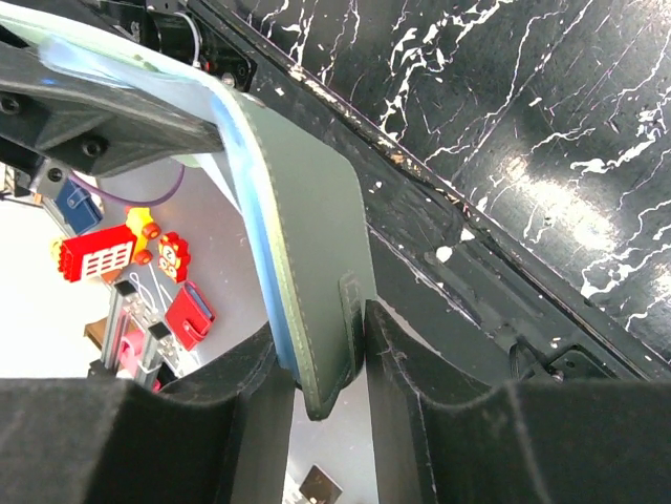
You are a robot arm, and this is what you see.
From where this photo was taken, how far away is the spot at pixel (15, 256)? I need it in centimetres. 236.0
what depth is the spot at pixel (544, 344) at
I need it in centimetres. 35.4
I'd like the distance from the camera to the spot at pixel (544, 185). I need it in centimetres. 31.4
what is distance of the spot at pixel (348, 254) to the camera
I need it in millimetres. 141
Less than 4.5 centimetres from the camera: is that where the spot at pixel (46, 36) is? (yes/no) no
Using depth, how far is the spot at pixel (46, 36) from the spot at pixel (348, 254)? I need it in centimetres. 10.7
